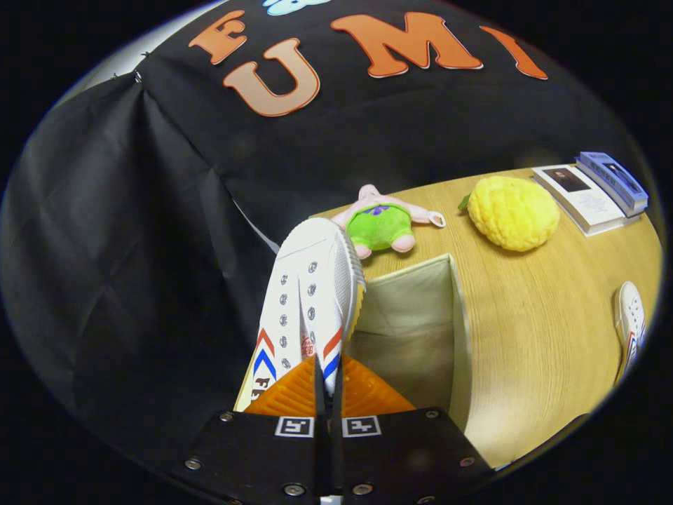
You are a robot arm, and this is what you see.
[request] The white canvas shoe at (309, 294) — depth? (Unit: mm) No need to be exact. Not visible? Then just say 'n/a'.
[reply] From the lens, the white canvas shoe at (309, 294) is about 146 mm away.
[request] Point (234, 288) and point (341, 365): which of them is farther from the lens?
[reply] Between point (234, 288) and point (341, 365), the object deeper in the scene is point (234, 288).
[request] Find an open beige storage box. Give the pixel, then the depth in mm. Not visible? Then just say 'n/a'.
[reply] (418, 308), 264 mm
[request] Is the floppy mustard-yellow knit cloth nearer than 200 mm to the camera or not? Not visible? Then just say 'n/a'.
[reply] n/a
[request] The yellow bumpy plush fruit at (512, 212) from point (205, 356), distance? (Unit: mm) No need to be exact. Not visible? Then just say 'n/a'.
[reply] Measured in 3D, the distance from the yellow bumpy plush fruit at (512, 212) to point (205, 356) is 1000 mm.
